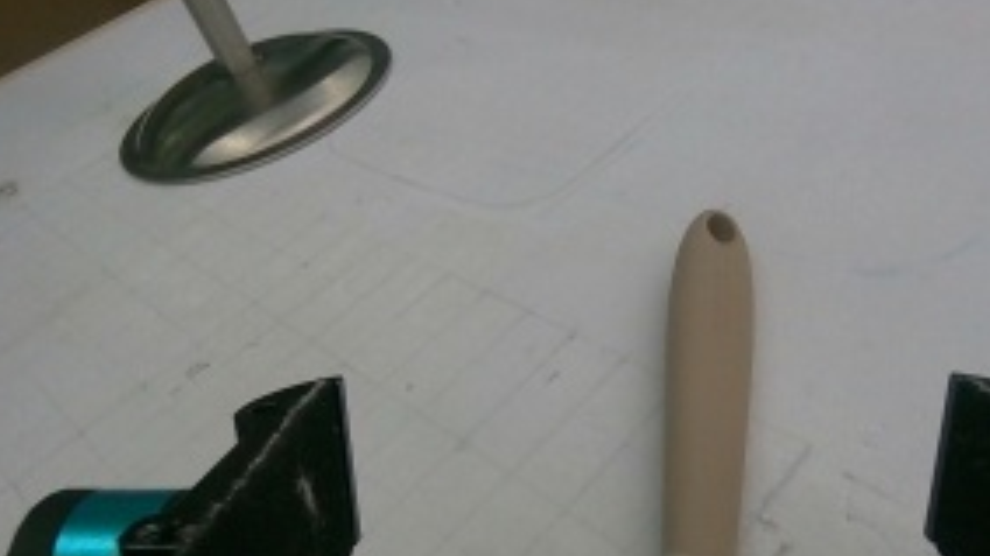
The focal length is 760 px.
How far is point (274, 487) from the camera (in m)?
0.078
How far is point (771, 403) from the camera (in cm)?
19.5
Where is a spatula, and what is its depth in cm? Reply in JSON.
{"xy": [704, 498], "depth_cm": 17.1}
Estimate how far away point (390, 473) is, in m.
0.207
